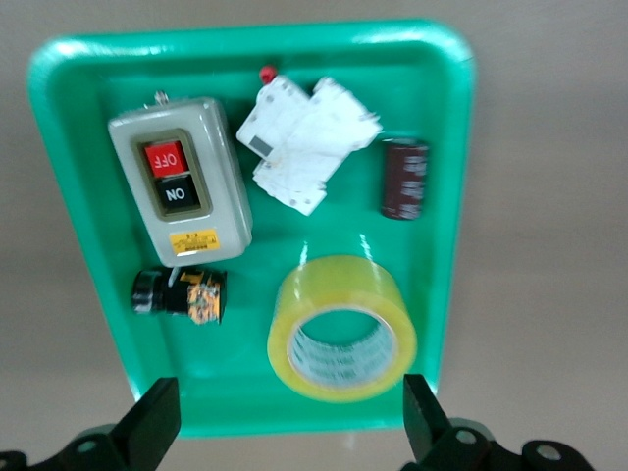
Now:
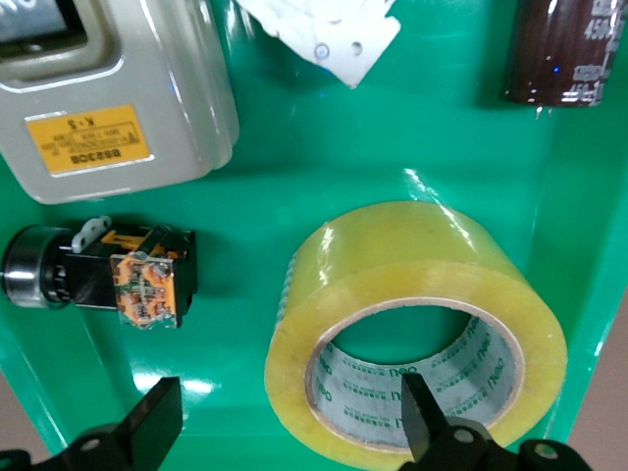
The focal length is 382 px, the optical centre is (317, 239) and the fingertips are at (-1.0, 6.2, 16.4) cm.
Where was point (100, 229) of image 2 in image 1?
[178, 272]
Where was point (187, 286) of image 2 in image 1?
[223, 301]
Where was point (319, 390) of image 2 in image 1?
[295, 356]
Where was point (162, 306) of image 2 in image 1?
[212, 313]
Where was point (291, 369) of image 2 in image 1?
[281, 343]
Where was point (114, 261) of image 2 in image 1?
[189, 290]
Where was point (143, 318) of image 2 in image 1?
[201, 320]
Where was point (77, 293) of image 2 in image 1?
[167, 306]
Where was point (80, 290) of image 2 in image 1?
[170, 305]
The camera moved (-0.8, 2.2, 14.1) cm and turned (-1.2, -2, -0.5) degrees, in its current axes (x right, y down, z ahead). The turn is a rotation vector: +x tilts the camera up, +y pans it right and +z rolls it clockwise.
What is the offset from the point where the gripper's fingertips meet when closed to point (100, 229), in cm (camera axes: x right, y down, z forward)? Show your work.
In image 1: (178, 272)
Lens distortion: small
Without the rotation = (178, 272) rotated by (1.2, 2, 0.5) degrees = (193, 262)
Parallax in x = 193 - 100 = 93 px
Pixels from centre = 193 - 317 = -124 px
Depth = (focal length * move right - pixels from centre * move ahead) / parallax = (382 * (-0.8) - (-124) * 14.1) / 93 = (-305.6 - (-1748.4)) / 93 = 1442.8 / 93 = 15.5 cm
Right of the camera = (x - centre x) * depth / focal length = (100 - 317) * 15.5 / 382 = -8.8 cm
Down from the camera = (y - centre y) * depth / focal length = (229 - 239) * 15.5 / 382 = -0.4 cm
From the fingertips = (right, down, depth) - fingertips = (-8.8, -0.4, 15.5) - (-1.0, 6.2, 16.4) = (-7.8, -6.6, -0.9) cm
If I closed now, would that point be between the fingertips? no
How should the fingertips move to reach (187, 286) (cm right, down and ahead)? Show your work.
In image 1: (223, 301)
Lens distortion: small
Without the rotation = (223, 301) rotated by (1.2, 2, 0.5) degrees = (237, 292)
Parallax in x = 237 - 187 = 50 px
Pixels from centre = 237 - 317 = -80 px
Depth = (focal length * move right - pixels from centre * move ahead) / parallax = (382 * (-0.8) - (-80) * 14.1) / 50 = (-305.6 - (-1128)) / 50 = 822.4 / 50 = 16.4 cm
Right of the camera = (x - centre x) * depth / focal length = (187 - 317) * 16.4 / 382 = -5.6 cm
Down from the camera = (y - centre y) * depth / focal length = (286 - 239) * 16.4 / 382 = 2.0 cm
From the fingertips = (right, down, depth) - fingertips = (-5.6, 2.0, 16.4) - (-1.0, 6.2, 16.4) = (-4.6, -4.2, 0.0) cm
If I closed now, would that point be between the fingertips? no
